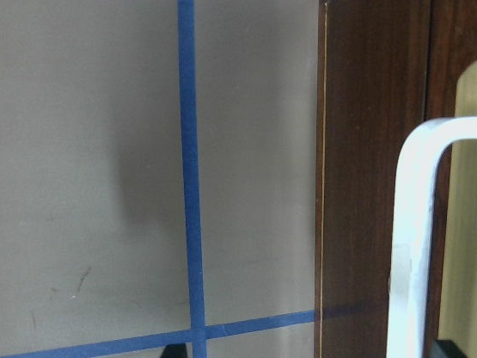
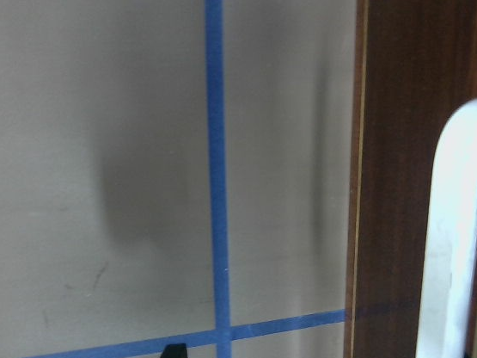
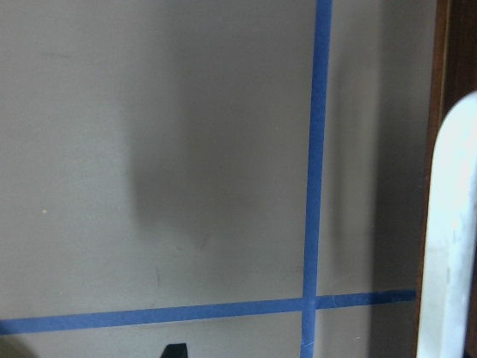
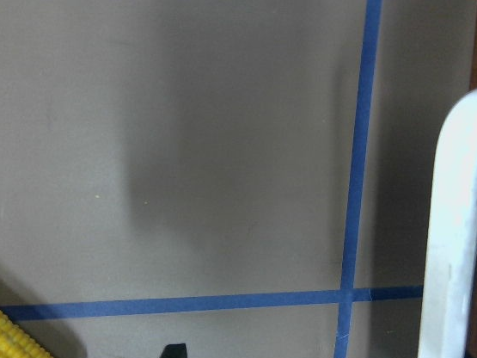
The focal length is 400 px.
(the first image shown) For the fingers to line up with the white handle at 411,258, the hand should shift 1.3 in right.
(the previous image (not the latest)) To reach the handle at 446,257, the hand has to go right.
